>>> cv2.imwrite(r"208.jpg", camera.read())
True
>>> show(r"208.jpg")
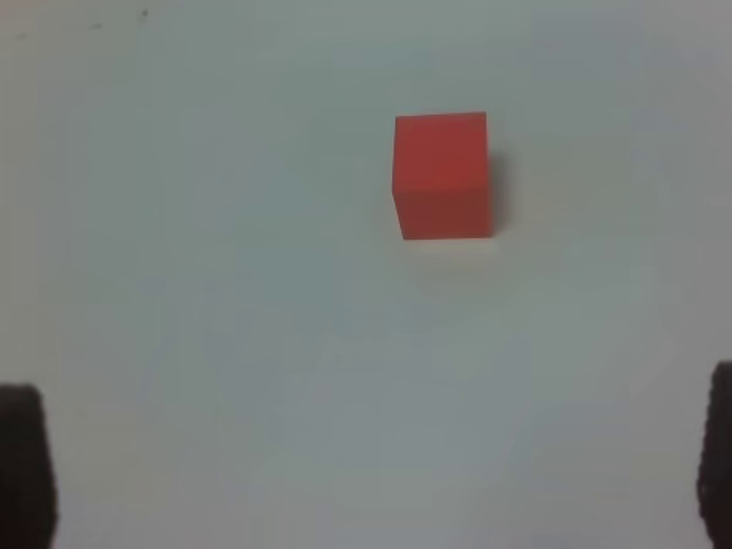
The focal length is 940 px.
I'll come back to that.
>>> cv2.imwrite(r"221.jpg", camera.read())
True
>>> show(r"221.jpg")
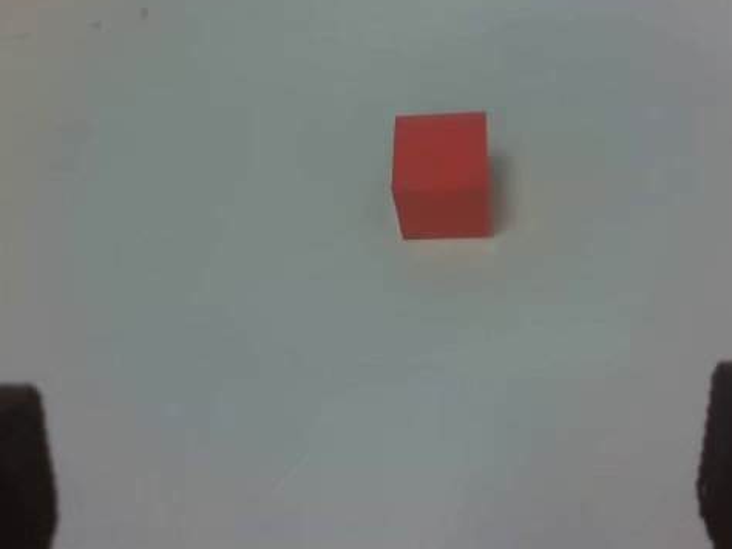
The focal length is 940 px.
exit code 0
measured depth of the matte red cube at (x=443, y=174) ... 0.40 metres
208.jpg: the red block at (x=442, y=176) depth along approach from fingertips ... 0.26 metres
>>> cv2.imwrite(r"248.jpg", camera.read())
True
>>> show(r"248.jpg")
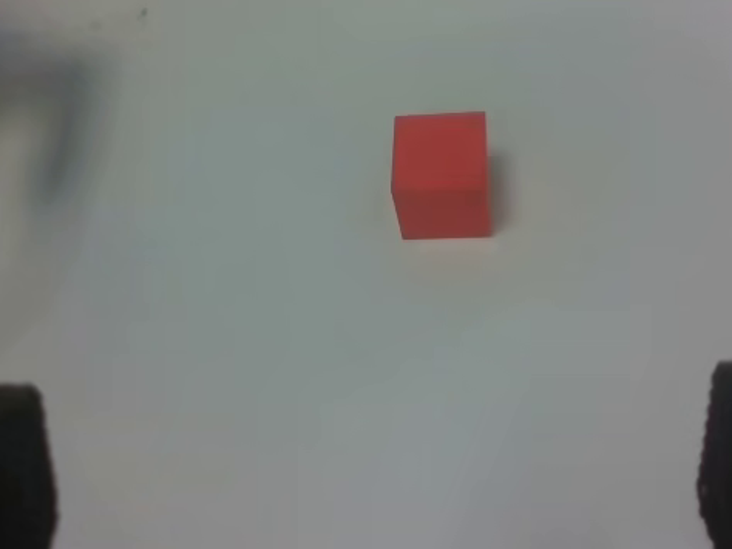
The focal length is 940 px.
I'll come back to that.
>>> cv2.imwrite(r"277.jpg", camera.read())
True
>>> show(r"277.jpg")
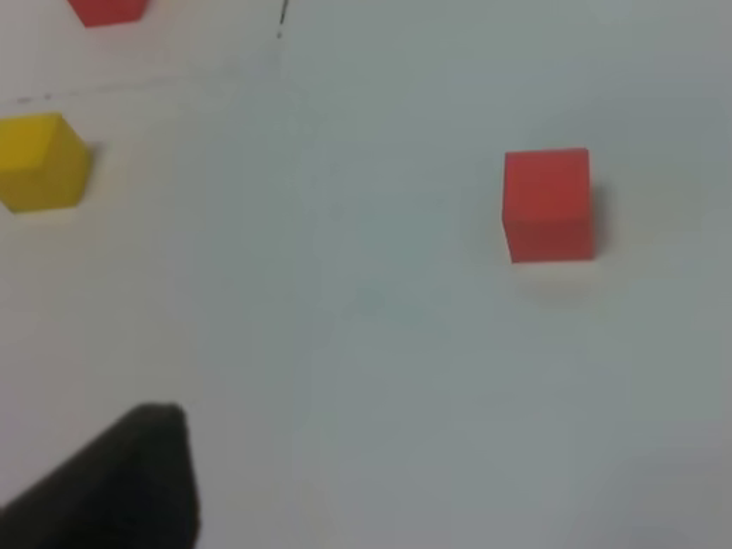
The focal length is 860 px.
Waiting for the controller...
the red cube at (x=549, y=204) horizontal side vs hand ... right
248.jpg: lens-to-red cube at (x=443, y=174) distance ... 0.40 metres
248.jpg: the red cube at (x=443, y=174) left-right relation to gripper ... right
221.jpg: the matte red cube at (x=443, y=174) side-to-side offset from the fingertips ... right: 0.05 metres
